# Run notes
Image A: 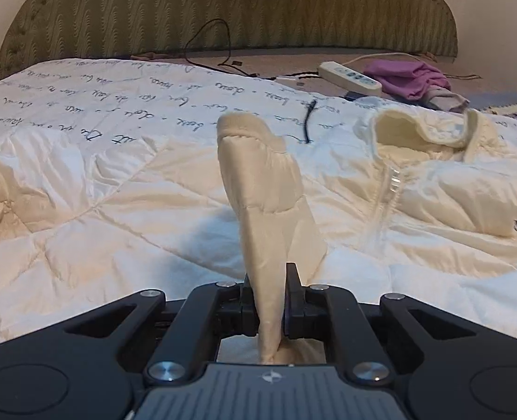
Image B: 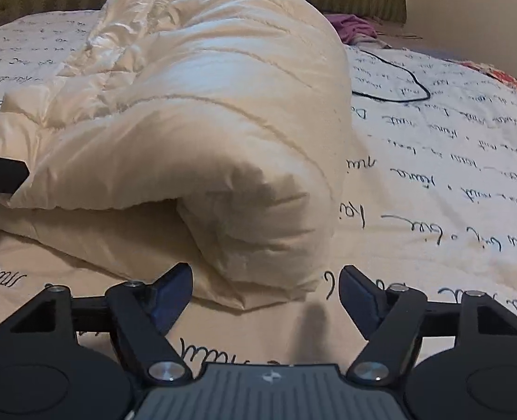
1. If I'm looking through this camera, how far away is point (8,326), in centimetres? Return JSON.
{"result_cm": 6.5}
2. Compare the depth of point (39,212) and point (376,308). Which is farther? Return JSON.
{"result": "point (39,212)"}
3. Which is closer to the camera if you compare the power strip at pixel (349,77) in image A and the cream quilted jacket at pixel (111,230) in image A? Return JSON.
{"result": "cream quilted jacket"}
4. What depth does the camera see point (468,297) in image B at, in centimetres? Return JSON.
{"result_cm": 8.2}
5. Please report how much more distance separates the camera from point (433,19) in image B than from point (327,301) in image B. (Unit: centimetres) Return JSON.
{"result_cm": 148.7}
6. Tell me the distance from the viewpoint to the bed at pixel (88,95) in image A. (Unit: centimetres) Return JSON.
{"result_cm": 48.6}
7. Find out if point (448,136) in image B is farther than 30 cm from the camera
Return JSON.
{"result": true}
